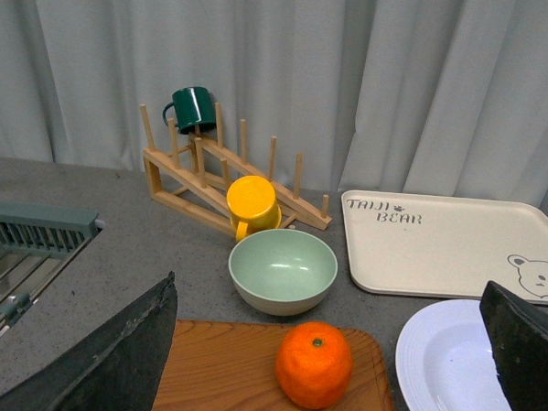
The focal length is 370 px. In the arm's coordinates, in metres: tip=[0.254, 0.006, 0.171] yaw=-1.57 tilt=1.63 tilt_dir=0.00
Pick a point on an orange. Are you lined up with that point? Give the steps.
Orange: pixel (313, 363)
Spot straight below the gripper: below the picture
Gap right in the picture ≈ 0.014 m
Gap up in the picture ≈ 0.149 m
Picture right, in the arm's axes = (cos(yaw), sin(yaw)) = (cos(-1.57), sin(-1.57)) = (0.001, -1.000)
Picture up, in the arm's axes = (-sin(yaw), cos(yaw)) = (1.000, 0.001)
Move = gap right · picture right + gap up · picture up = 0.014 · (0.001, -1.000) + 0.149 · (1.000, 0.001) = (0.149, -0.014) m
Target = tip + move = (0.254, 0.006) + (0.149, -0.014) = (0.403, -0.008) m
Distance to move = √(0.149² + (-0.014)²) = 0.150 m
Lined up (within 0.02 m)? 0.150 ≥ 0.02, so no
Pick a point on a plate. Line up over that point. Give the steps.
Plate: pixel (448, 375)
Spot straight below the gripper: below the picture
Gap right in the picture ≈ 0.169 m
Gap up in the picture ≈ 0.196 m
Picture right, in the arm's axes = (cos(yaw), sin(yaw)) = (cos(-1.57), sin(-1.57)) = (0.001, -1.000)
Picture up, in the arm's axes = (-sin(yaw), cos(yaw)) = (1.000, 0.001)
Move = gap right · picture right + gap up · picture up = 0.169 · (0.001, -1.000) + 0.196 · (1.000, 0.001) = (0.196, -0.169) m
Target = tip + move = (0.254, 0.006) + (0.196, -0.169) = (0.450, -0.163) m
Distance to move = √(0.196² + (-0.169)²) = 0.259 m
Lined up to begin with (within 0.02 m)? 0.259 ≥ 0.02, so no
